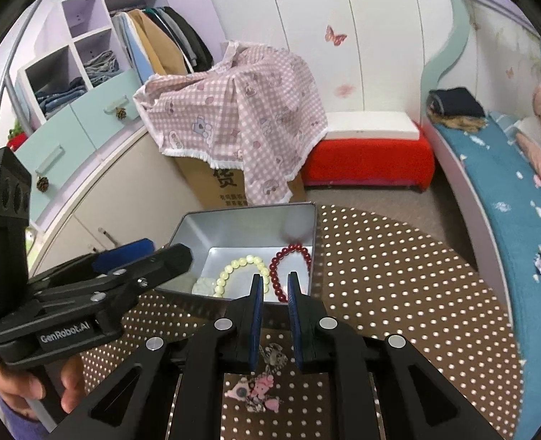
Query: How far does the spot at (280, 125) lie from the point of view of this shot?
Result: 799 mm
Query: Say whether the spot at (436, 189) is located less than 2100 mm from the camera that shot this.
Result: yep
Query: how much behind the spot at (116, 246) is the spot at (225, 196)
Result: 358 mm
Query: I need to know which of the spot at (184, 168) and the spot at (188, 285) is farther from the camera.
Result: the spot at (184, 168)
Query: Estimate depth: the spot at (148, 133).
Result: 778 mm
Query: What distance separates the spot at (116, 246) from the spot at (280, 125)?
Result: 760 mm
